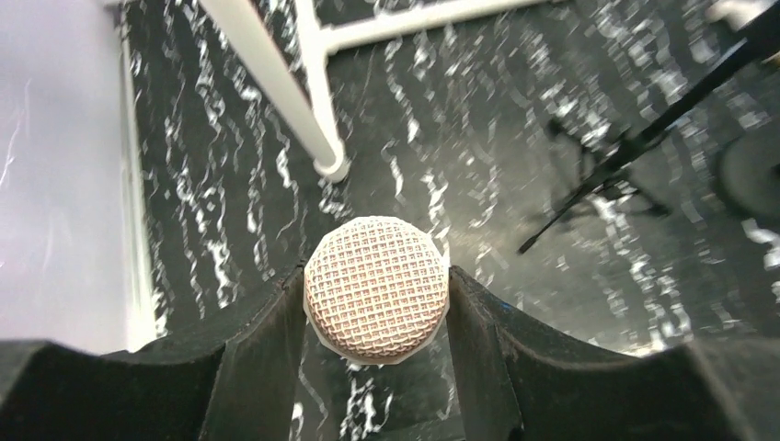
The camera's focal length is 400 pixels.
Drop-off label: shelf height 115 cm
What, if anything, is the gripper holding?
It is holding a round, pale pinkish object with a grid-textured surface.

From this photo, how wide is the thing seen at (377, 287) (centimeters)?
Probably around 4.5 centimeters.

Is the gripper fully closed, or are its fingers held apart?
Held apart, partly open

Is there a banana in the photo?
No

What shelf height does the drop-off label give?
115 cm

